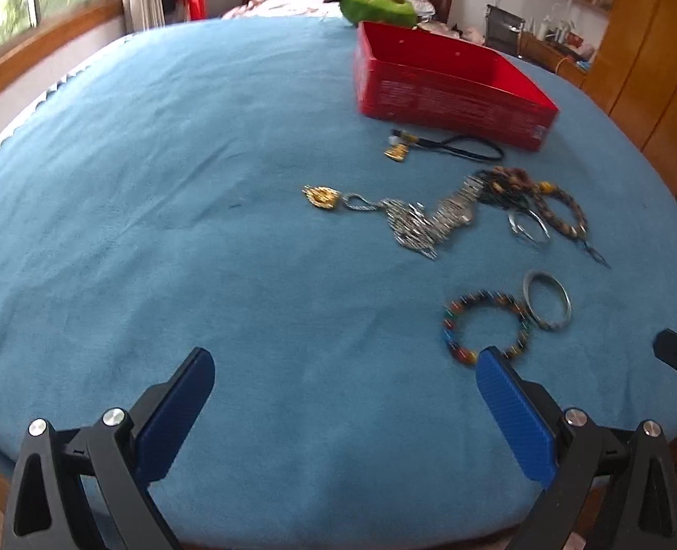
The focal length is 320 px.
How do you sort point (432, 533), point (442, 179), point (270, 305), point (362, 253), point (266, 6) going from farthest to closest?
point (266, 6)
point (442, 179)
point (362, 253)
point (270, 305)
point (432, 533)

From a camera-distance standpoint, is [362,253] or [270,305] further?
[362,253]

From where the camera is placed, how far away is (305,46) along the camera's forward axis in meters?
0.453

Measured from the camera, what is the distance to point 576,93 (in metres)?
0.614

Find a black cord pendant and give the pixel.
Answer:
[447,146]

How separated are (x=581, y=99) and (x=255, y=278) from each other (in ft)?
3.129

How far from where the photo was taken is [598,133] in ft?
1.496

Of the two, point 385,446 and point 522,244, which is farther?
point 522,244

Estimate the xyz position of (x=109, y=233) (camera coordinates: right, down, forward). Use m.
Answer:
(-0.182, -0.031, 0.204)

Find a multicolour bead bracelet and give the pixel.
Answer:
[487, 325]

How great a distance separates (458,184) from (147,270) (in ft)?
0.877

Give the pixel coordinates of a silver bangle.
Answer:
[548,301]

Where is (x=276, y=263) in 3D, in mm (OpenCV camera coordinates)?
(-41, -8, 206)

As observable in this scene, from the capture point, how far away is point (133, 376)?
6.05 inches

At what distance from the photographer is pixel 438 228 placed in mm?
231

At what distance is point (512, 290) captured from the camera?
0.214 m

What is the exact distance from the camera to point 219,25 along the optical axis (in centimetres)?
57.2

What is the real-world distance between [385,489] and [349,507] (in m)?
0.021

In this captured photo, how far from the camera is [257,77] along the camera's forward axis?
1.186 feet

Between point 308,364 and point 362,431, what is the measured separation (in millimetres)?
48
